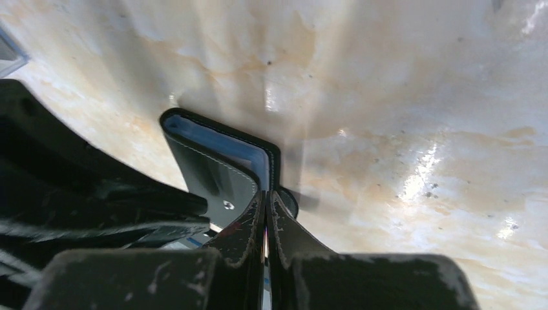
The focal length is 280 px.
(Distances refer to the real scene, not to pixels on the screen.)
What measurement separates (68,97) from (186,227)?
185 millimetres

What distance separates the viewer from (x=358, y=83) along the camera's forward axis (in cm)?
10.0

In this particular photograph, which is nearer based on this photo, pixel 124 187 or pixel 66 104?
pixel 124 187

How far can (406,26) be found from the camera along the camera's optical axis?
7.9 centimetres

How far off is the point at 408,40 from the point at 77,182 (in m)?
0.149

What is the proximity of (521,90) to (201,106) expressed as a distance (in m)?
0.138

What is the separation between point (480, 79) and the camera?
80 mm

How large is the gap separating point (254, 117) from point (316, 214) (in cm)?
8.4

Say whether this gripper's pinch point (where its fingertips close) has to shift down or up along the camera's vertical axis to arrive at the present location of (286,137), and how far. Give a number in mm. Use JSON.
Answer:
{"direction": "up", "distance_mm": 30}

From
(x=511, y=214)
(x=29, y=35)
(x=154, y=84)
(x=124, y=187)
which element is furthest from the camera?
(x=29, y=35)

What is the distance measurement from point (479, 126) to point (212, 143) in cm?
12.6

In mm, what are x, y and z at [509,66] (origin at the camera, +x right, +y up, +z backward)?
(64, 24, -75)

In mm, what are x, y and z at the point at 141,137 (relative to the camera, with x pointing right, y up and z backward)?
(-113, 16, -237)

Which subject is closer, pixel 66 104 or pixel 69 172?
pixel 69 172

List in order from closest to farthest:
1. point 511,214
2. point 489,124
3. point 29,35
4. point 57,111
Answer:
1. point 489,124
2. point 511,214
3. point 29,35
4. point 57,111

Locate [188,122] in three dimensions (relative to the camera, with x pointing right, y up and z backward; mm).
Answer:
(-51, 21, -166)

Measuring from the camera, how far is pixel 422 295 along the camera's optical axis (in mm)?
30

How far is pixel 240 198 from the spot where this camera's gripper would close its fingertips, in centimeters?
3.8

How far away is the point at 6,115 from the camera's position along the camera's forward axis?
101 mm

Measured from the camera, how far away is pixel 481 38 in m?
0.073

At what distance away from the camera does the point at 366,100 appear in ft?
0.341

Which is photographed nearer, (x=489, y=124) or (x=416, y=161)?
(x=489, y=124)

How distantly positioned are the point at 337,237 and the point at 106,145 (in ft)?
0.859

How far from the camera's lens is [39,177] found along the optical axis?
0.122 metres

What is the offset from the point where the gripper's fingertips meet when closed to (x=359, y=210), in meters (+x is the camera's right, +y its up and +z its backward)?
(0.053, -0.011, -0.013)

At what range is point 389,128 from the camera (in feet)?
0.356

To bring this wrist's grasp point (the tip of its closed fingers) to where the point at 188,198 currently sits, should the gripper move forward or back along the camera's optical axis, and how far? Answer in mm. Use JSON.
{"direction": "forward", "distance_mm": 27}
